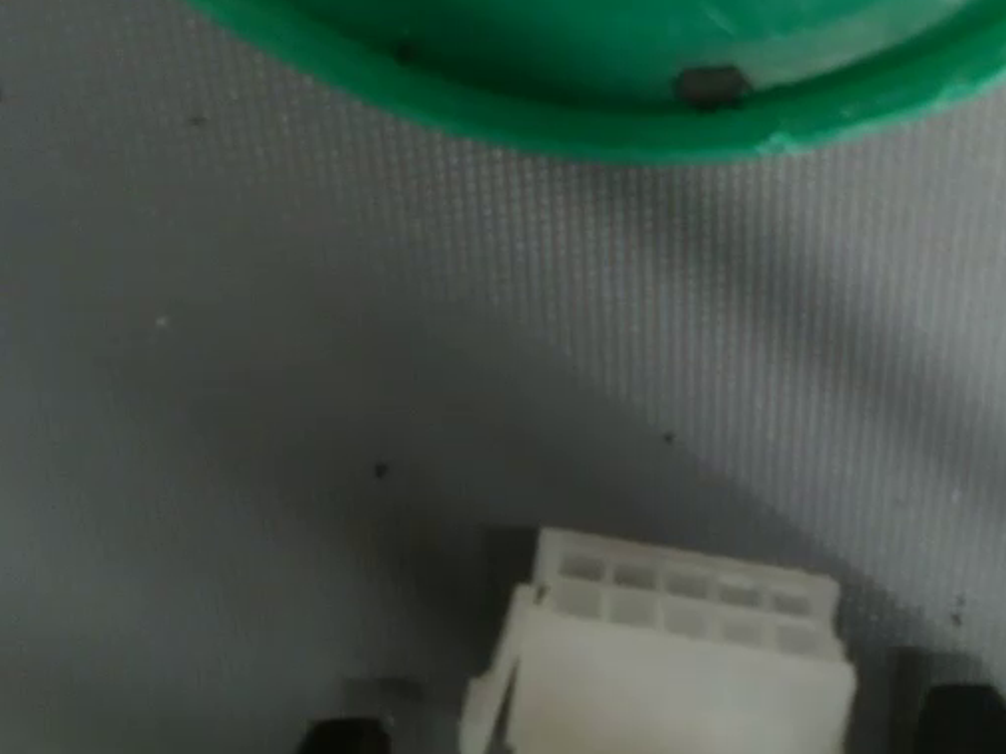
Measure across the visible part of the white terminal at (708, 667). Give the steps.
Physical span ~ 2.7 cm
Endpoints: (492, 667), (851, 667)
Span in the image = 851 - 492 = 359 px
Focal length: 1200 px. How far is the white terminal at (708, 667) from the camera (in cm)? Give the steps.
Depth = focal length * physical span / span in the image = 1200 * 2.7 / 359 = 9.0 cm
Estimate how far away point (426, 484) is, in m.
0.097
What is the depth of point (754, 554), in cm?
9.8
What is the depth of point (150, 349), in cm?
9.2
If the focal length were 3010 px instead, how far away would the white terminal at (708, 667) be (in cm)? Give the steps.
Depth = focal length * physical span / span in the image = 3010 * 2.7 / 359 = 22.6 cm
